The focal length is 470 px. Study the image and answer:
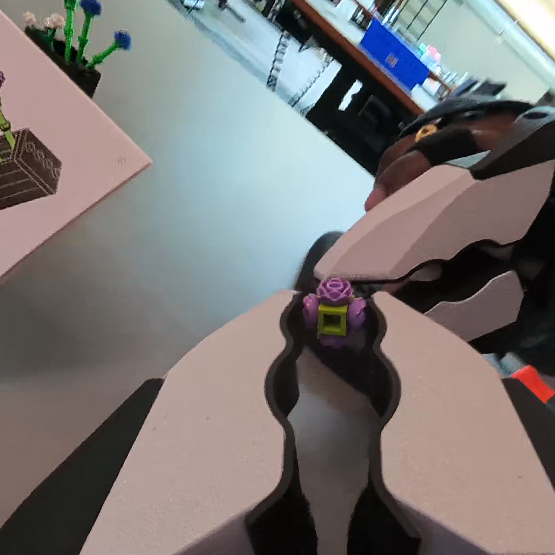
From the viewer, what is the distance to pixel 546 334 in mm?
337

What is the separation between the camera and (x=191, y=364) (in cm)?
10.0

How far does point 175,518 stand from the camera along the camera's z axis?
6.6cm

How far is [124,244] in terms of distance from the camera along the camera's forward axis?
26.2cm

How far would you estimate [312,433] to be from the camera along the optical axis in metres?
0.230

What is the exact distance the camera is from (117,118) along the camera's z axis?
14.48 inches

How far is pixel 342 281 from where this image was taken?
0.440ft

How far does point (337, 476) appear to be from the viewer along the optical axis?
0.218 m

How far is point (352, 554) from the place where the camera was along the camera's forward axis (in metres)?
0.186
